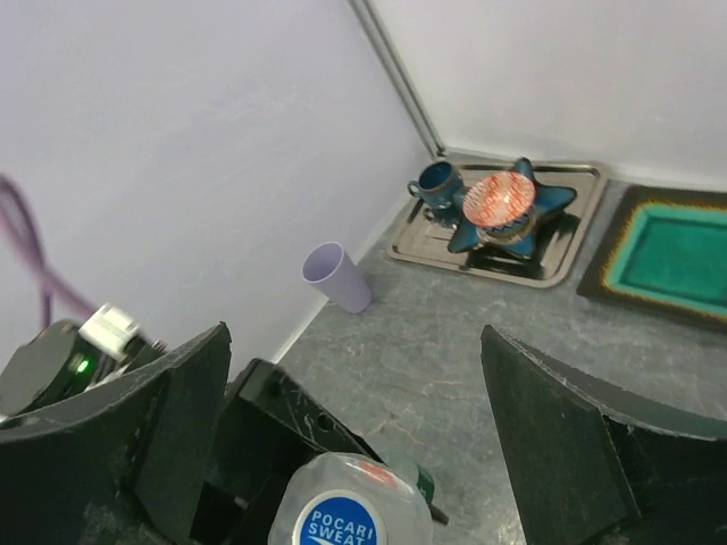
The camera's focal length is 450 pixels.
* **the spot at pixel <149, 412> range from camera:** 91 mm
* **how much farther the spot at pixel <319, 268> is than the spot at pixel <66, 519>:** 733 mm
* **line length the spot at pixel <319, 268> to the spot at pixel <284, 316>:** 180 mm
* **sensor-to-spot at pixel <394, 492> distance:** 183 mm
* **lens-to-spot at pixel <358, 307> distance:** 820 mm
